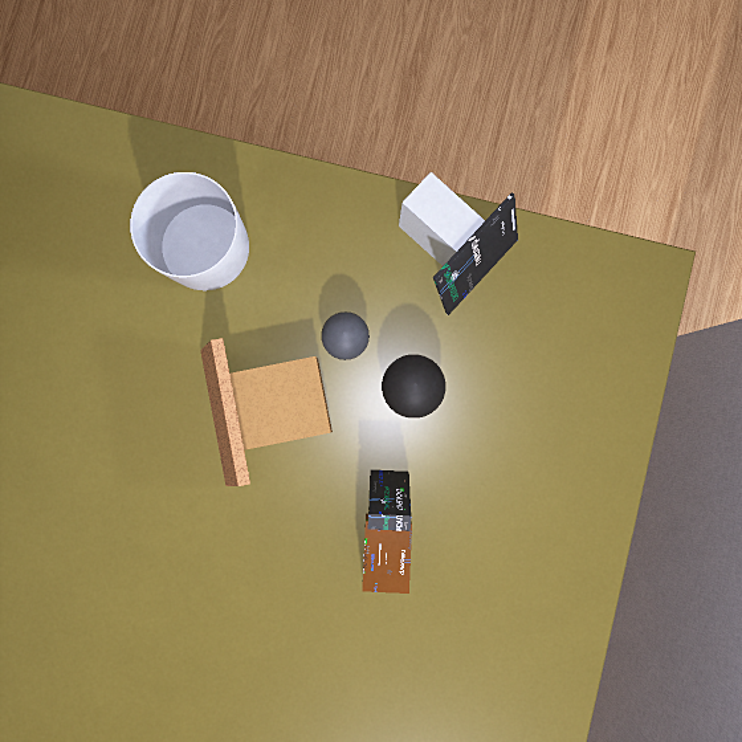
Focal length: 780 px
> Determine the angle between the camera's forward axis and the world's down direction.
~4°
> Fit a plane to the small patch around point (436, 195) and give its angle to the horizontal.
~0°
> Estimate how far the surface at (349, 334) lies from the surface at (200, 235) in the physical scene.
~0.23 meters
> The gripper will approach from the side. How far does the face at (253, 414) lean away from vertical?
~90°
